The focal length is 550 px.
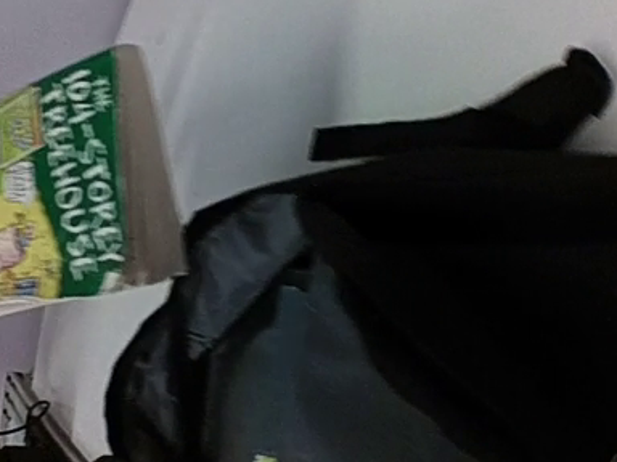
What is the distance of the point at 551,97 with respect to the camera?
0.871 ft

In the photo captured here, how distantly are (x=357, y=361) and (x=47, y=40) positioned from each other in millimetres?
716

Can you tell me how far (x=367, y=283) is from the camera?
20.8 cm

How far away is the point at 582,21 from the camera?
28.0cm

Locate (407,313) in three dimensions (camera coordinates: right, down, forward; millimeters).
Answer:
(34, 29, 191)

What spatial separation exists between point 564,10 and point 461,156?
14.8cm

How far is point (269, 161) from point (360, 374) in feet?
0.90

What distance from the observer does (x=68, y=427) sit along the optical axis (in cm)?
64.3

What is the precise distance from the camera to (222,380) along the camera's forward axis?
15.80 inches

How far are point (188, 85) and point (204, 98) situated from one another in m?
0.05

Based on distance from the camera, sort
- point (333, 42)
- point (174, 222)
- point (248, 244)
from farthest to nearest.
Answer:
point (333, 42), point (248, 244), point (174, 222)

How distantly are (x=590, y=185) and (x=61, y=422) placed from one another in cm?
69.3

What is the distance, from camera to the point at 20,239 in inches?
11.42

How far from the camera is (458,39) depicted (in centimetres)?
34.1

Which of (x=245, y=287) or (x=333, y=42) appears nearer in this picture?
(x=245, y=287)

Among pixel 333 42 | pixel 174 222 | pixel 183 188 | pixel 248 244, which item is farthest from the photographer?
pixel 183 188

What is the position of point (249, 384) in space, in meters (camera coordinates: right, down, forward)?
(-0.043, 0.108, 0.382)

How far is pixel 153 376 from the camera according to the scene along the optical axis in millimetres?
400

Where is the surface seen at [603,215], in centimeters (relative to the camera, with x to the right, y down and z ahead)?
(10.8, -0.5, 18.3)

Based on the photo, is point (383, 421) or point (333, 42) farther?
point (333, 42)

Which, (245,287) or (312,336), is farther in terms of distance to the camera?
(245,287)

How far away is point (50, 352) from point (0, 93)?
0.36m

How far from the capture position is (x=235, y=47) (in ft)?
1.73
